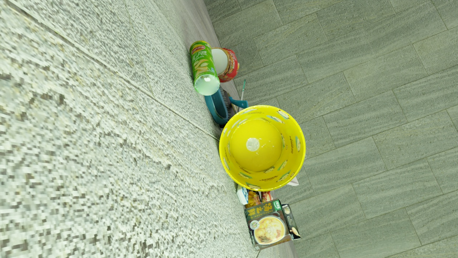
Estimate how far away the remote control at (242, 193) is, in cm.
97.5
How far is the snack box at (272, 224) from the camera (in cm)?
90.7
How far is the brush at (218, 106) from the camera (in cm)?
101.3
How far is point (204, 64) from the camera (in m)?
0.928
